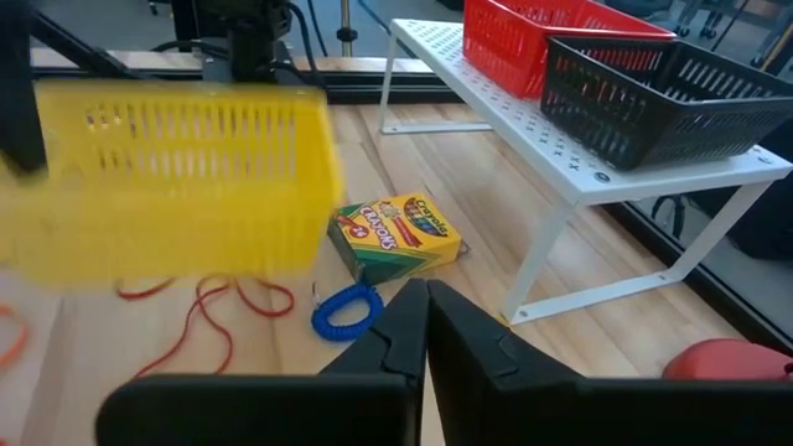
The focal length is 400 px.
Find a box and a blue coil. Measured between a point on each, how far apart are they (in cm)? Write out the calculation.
Box: at (394, 239), depth ~ 33.6 cm
Blue coil: at (340, 333), depth ~ 28.5 cm
Gap in the image plane ~ 7.6 cm
Depth gap = 33.6 - 28.5 = 5.1 cm
Total distance = sqrt(gap in the image plane**2 + depth gap**2) = sqrt(7.6**2 + 5.1**2) = 9.2 cm
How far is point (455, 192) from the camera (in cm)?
45.1
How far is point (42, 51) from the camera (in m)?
0.532
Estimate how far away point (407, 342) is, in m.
0.069
